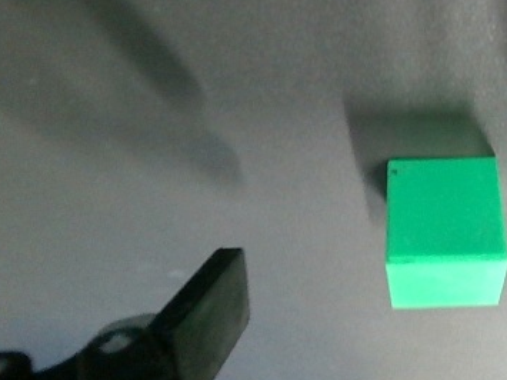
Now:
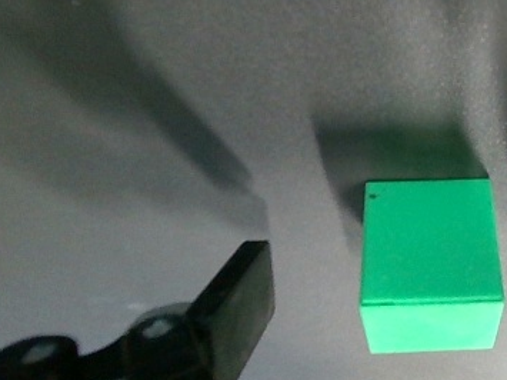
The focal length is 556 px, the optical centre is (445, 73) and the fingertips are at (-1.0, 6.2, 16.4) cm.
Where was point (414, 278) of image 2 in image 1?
[432, 241]
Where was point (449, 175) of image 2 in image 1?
[461, 153]
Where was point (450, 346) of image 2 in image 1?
[461, 302]
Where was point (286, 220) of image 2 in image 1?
[316, 194]
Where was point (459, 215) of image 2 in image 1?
[470, 188]
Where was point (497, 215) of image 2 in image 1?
[502, 188]
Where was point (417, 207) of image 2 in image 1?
[433, 181]
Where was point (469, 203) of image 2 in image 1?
[478, 178]
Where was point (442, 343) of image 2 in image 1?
[454, 299]
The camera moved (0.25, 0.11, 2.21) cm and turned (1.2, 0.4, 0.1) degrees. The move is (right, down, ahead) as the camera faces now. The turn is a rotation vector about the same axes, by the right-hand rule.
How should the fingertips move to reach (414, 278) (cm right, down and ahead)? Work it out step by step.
In image 1: (432, 241)
Lens distortion: small
With the camera's turn undone = (432, 241) rotated by (-1.2, -0.4, -0.1) degrees = (428, 254)
Parallax in y = 254 − 278 = -24 px
Pixels from centre = 254 − 73 = 181 px
Depth = (focal length × move down − pixels from centre × move ahead) / parallax = (556 × 0.11 − 181 × 2.21) / (-24) = (61.16 − 400.01) / (-24) = -338.85 / (-24) = 14.1 cm
Right of the camera = (x − centre x) × depth / focal length = (414 − 445) × 14.1 / 556 = -0.8 cm
Down from the camera = (y − centre y) × depth / focal length = (278 − 73) × 14.1 / 556 = 5.2 cm
From the fingertips = (right, down, depth) − fingertips = (-0.8, 5.2, 14.1) − (-1.0, 6.2, 16.4) = (0.2, -1.0, -2.3) cm
Would the fingertips close on that exact spot? maybe
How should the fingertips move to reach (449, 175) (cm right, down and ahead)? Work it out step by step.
In image 1: (461, 153)
Lens distortion: small
With the camera's turn undone = (461, 153) rotated by (-1.2, -0.4, -0.1) degrees = (457, 165)
Parallax in y = 165 − 175 = -10 px
Pixels from centre = 165 − 73 = 92 px
Depth = (focal length × move down − pixels from centre × move ahead) / parallax = (556 × 0.11 − 92 × 2.21) / (-10) = (61.16 − 203.32) / (-10) = -142.16 / (-10) = 14.2 cm
Right of the camera = (x − centre x) × depth / focal length = (449 − 445) × 14.2 / 556 = 0.1 cm
Down from the camera = (y − centre y) × depth / focal length = (175 − 73) × 14.2 / 556 = 2.6 cm
From the fingertips = (right, down, depth) − fingertips = (0.1, 2.6, 14.2) − (-1.0, 6.2, 16.4) = (1.1, -3.6, -2.2) cm
Would the fingertips close on that exact spot? no
